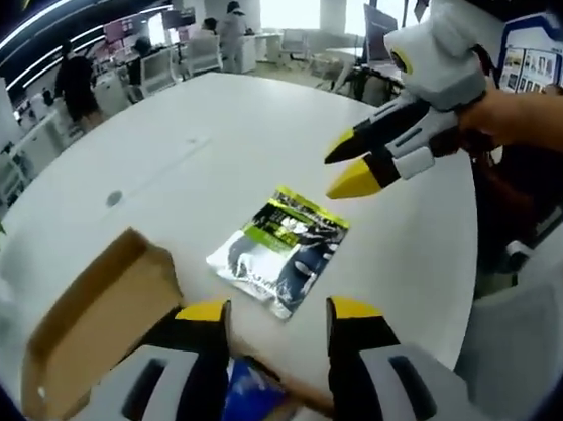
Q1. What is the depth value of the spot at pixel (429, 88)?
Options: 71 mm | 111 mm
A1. 111 mm

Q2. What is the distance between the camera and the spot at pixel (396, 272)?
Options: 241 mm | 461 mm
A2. 241 mm

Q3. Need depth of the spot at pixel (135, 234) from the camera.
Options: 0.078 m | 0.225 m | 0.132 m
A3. 0.225 m

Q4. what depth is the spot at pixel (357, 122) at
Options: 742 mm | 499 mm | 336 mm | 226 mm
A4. 499 mm

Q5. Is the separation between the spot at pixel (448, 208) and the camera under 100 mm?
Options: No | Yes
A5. No

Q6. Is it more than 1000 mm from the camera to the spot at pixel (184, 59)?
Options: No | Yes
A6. Yes

